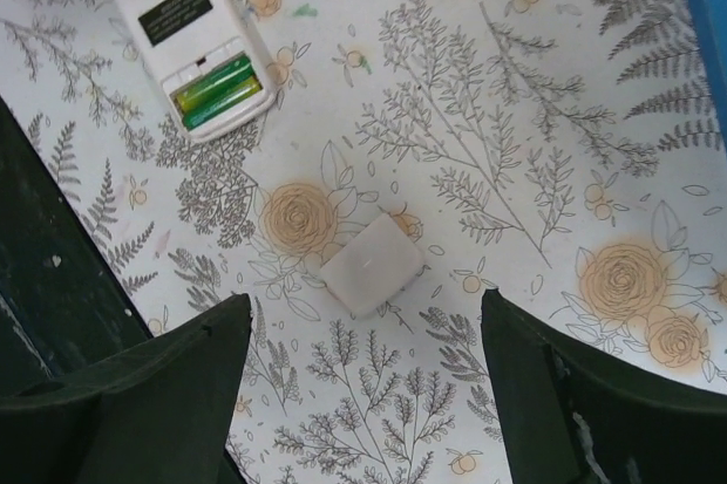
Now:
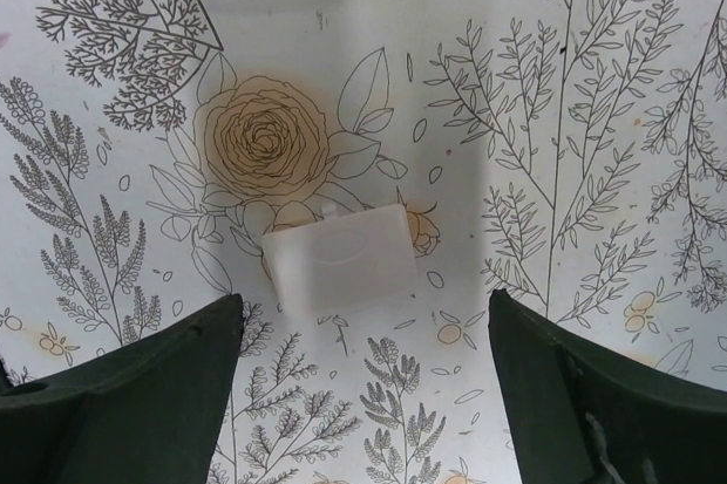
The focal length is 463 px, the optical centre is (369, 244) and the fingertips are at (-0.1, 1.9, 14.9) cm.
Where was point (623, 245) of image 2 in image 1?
[544, 164]
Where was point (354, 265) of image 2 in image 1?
[379, 265]
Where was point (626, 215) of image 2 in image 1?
[529, 145]
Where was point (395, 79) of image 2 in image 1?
[344, 151]
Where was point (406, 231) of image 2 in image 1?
[397, 228]
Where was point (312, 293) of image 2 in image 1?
[363, 295]
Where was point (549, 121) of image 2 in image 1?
[438, 123]
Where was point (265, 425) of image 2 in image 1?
[388, 417]
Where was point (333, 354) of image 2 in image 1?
[403, 336]
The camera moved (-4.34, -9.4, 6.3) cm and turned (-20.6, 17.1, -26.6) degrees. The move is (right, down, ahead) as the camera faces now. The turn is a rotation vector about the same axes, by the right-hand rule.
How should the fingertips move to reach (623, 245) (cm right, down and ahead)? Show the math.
Same point in image 1: (544, 164)
Lens distortion: small
With the camera's turn undone = (544, 164) rotated by (20.6, -17.1, 26.6) degrees = (467, 55)
Shift in y = 55 − 245 = -190 px
Pixels from centre = 55 − 244 = -189 px
Depth = (focal length × move down − pixels from centre × move ahead) ÷ shift = (463 × (-9.4) − (-189) × 6.3) ÷ (-190) = (-4352.2 − (-1190.7)) ÷ (-190) = -3161.5 ÷ (-190) = 16.6 cm
Right of the camera = (x − centre x) × depth ÷ focal length = (623 − 369) × 16.6 ÷ 463 = 9.1 cm
Down from the camera = (y − centre y) × depth ÷ focal length = (245 − 244) × 16.6 ÷ 463 = 0.0 cm
Offset = (right, down, depth) − fingertips = (9.1, 0.0, 16.6) − (-0.1, 1.9, 14.9) = (9.2, -1.9, 1.7) cm
Between the fingers? no
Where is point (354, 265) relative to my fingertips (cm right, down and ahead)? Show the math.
Same point in image 1: (379, 265)
Lens distortion: small
With the camera's turn undone = (379, 265) rotated by (20.6, -17.1, 26.6) degrees = (268, 64)
Shift in y = 64 − 265 = -201 px
Pixels from centre = 64 − 244 = -180 px
Depth = (focal length × move down − pixels from centre × move ahead) ÷ shift = (463 × (-9.4) − (-180) × 6.3) ÷ (-201) = (-4352.2 − (-1134)) ÷ (-201) = -3218.2 ÷ (-201) = 16.0 cm
Right of the camera = (x − centre x) × depth ÷ focal length = (354 − 369) × 16.0 ÷ 463 = -0.5 cm
Down from the camera = (y − centre y) × depth ÷ focal length = (265 − 244) × 16.0 ÷ 463 = 0.7 cm
Offset = (right, down, depth) − fingertips = (-0.5, 0.7, 16.0) − (-0.1, 1.9, 14.9) = (-0.4, -1.2, 1.1) cm
Between the fingers? no
